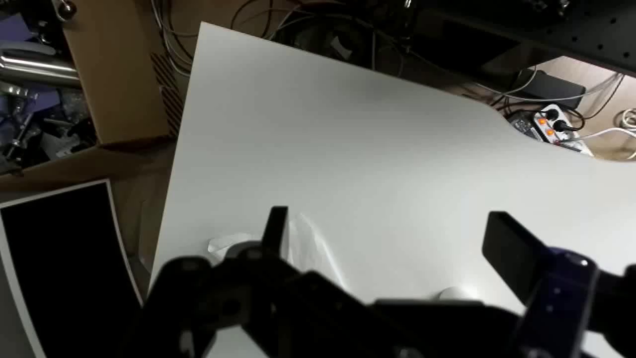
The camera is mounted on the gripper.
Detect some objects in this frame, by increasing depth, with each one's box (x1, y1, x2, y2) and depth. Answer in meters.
1. silver metal cylinder: [0, 49, 81, 88], 0.897 m
2. cardboard box: [0, 0, 170, 190], 1.028 m
3. white power strip: [534, 104, 594, 157], 1.143 m

